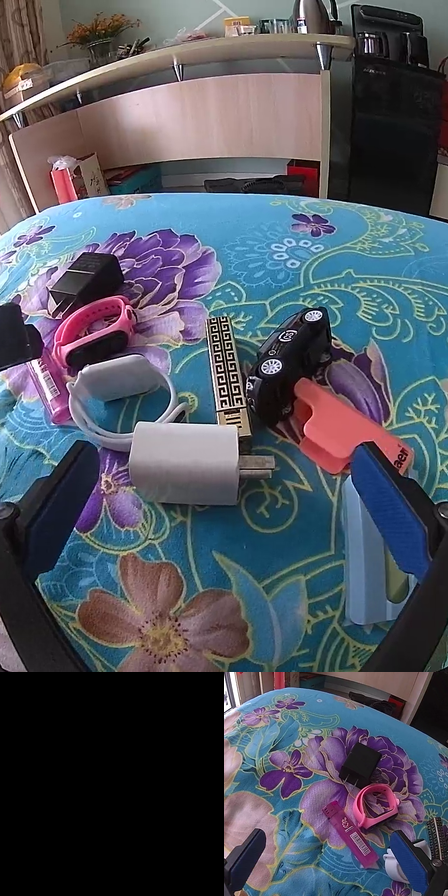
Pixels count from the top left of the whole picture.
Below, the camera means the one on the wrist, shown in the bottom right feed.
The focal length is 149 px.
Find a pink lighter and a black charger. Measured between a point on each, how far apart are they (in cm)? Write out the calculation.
Pink lighter: at (349, 837), depth ≈ 14.1 cm
Black charger: at (360, 764), depth ≈ 17.8 cm
Difference in the image plane ≈ 8.0 cm
Depth difference = 17.8 - 14.1 = 3.7 cm
Total distance = sqrt(difference in the image plane^2 + depth difference^2) = sqrt(8.0^2 + 3.7^2) = 8.8 cm
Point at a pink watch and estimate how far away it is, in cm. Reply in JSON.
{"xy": [376, 807], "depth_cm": 17.6}
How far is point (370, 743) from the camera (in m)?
0.24
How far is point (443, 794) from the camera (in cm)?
19.8
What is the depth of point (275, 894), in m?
0.11
